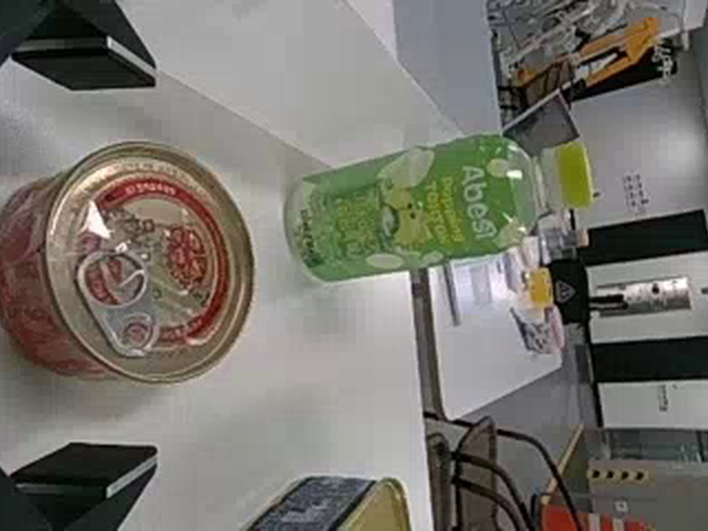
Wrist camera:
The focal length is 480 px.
how far is pixel (195, 459) from pixel (147, 131) in real life
Report lengths in inches. Just the number. Answer: 5
Which one is more distant from the lens: pixel (532, 180) or pixel (286, 304)? Answer: pixel (286, 304)
Where along the depth axis is pixel (204, 352), counting from the camera (inches)? Just the number. Answer: 6
From this vantage point, how far off is pixel (507, 481) (inches)? Just the number. Answer: 50
What distance is pixel (147, 131) from the camera at (inches)? Just the number. Answer: 8
What's the depth of pixel (195, 459) in this frame (inches)? Just the number. Answer: 8
If you measured straight from pixel (507, 481) to pixel (286, 304) with a ruler, what would you get (inches)? Just the number. Answer: 49
How far away does pixel (169, 109) sit from the point where this was shot (inches)? Just the number. Answer: 8
